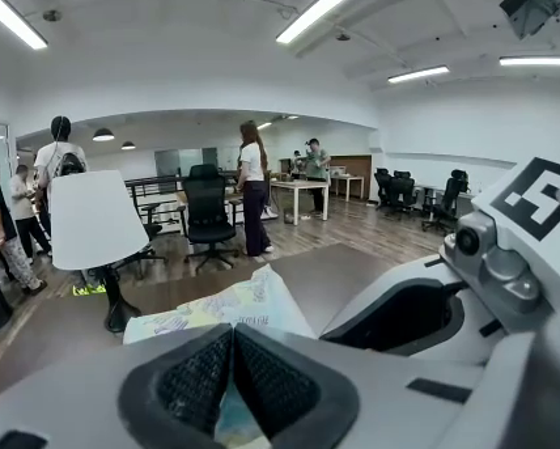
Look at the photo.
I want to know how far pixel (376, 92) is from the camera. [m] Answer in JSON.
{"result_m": 4.95}
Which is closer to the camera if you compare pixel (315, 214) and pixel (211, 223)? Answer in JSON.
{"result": "pixel (211, 223)"}
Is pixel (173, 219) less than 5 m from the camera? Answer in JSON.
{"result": true}
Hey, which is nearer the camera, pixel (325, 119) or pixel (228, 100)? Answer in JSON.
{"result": "pixel (228, 100)"}
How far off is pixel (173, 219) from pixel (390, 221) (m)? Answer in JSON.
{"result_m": 4.32}
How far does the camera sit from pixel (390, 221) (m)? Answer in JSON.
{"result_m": 4.07}
